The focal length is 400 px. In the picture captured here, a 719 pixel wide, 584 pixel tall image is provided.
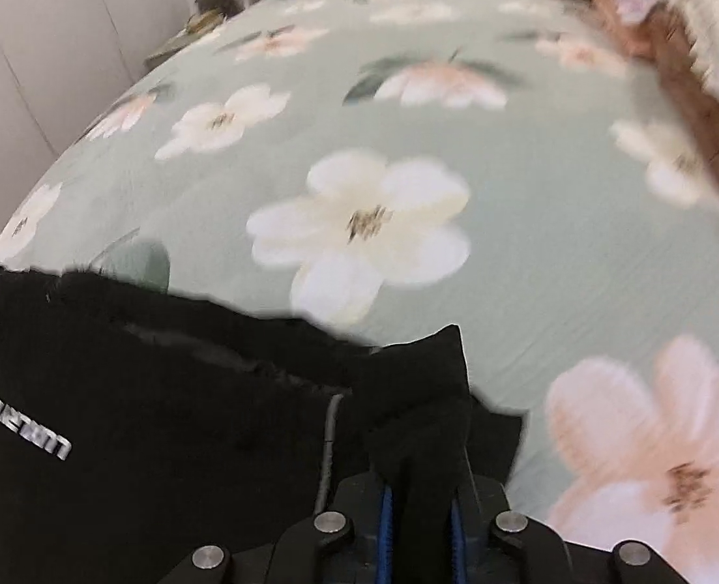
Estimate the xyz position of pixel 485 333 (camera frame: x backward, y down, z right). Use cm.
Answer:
(-26.7, 2.8, 8.7)

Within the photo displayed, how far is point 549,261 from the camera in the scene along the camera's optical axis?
0.296m

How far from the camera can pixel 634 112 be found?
43.7 cm

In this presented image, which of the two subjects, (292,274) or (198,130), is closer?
(292,274)

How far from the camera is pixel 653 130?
0.406 m

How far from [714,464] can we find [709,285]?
0.554ft

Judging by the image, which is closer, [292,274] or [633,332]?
[633,332]

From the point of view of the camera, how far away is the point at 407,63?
1.856ft

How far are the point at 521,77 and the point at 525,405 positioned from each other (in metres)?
0.502

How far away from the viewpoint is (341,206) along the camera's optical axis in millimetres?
367

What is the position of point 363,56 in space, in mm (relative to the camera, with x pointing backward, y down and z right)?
(-608, -409, -8)

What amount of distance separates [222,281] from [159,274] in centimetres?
8.2

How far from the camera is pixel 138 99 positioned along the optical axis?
2.396 ft

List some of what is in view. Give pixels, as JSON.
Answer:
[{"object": "black garment", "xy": [128, 431]}]

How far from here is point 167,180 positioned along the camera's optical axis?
1.519ft

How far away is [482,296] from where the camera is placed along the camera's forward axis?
0.285 meters

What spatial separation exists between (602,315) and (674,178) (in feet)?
0.821

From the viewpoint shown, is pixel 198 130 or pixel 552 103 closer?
pixel 552 103
